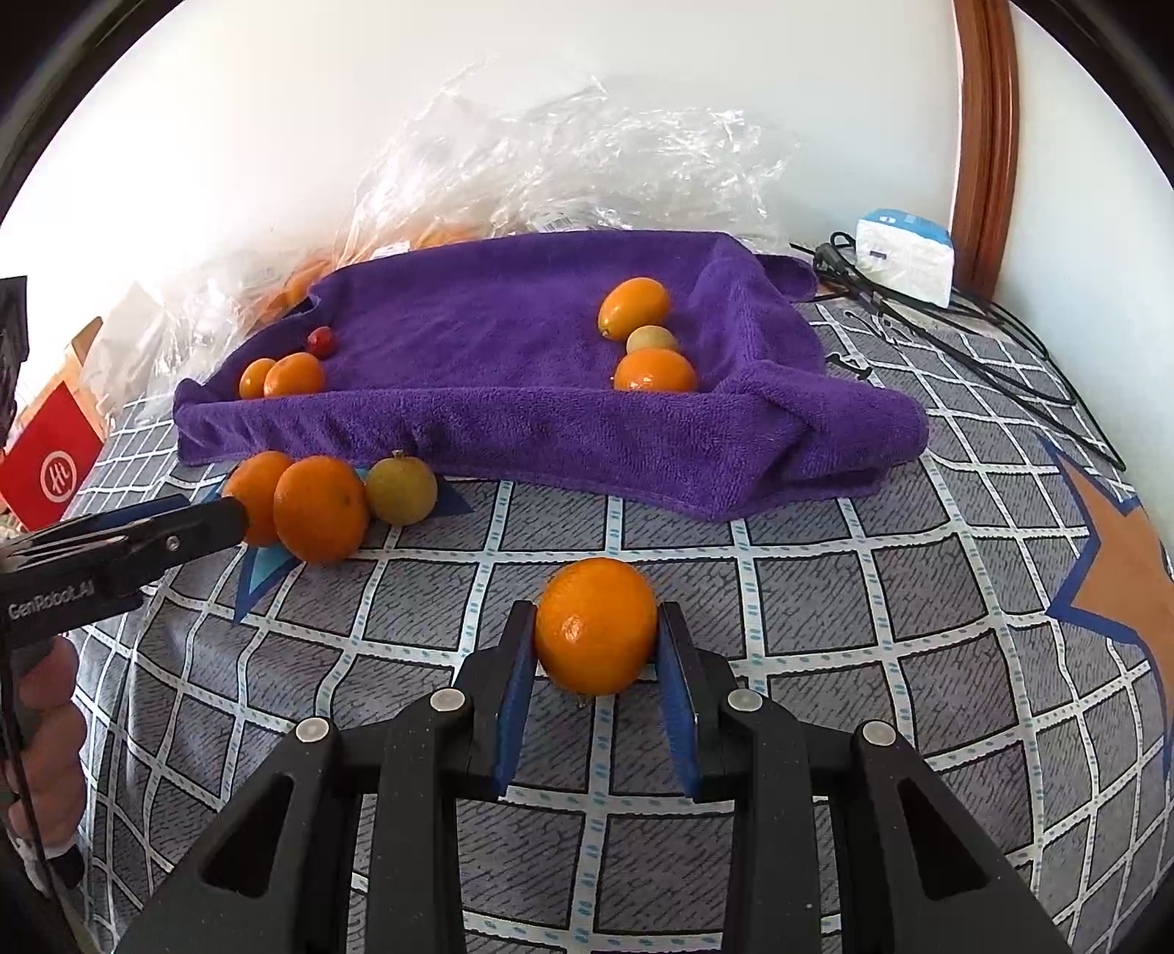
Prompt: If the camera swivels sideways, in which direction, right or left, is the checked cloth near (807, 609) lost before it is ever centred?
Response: left

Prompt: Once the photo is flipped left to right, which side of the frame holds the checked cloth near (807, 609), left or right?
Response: left

